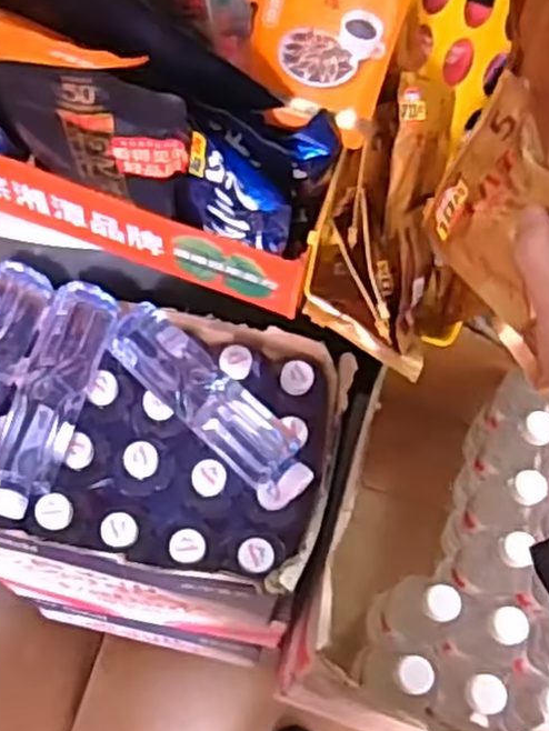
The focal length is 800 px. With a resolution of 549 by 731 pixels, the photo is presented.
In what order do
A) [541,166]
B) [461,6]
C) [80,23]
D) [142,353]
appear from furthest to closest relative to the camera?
[142,353] → [461,6] → [80,23] → [541,166]

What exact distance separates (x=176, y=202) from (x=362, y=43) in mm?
185

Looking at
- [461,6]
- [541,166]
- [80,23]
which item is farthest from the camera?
[461,6]

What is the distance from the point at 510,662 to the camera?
0.767m

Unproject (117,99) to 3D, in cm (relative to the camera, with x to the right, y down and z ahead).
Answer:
(-10.6, -17.6, 53.8)

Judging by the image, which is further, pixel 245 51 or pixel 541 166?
pixel 245 51

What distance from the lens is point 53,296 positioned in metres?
0.779

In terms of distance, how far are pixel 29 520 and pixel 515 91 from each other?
522mm

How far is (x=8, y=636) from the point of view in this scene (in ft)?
4.700

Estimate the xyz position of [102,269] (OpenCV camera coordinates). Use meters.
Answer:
(-0.176, -0.096, 0.808)

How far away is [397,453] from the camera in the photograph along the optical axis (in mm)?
970

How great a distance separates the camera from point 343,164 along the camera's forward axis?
598mm

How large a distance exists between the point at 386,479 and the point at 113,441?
0.351 meters

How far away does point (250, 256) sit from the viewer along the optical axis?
660mm

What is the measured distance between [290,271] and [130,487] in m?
0.269

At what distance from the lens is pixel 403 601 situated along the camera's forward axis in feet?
2.636

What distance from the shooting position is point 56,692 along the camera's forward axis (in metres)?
1.394

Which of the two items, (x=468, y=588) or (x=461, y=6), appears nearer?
(x=461, y=6)

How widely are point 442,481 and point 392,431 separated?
8.7 cm

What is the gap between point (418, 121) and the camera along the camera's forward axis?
0.599 meters

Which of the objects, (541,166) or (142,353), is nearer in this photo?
(541,166)

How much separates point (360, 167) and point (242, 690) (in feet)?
3.563

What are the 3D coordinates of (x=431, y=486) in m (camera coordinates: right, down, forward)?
(0.188, 0.148, 0.976)
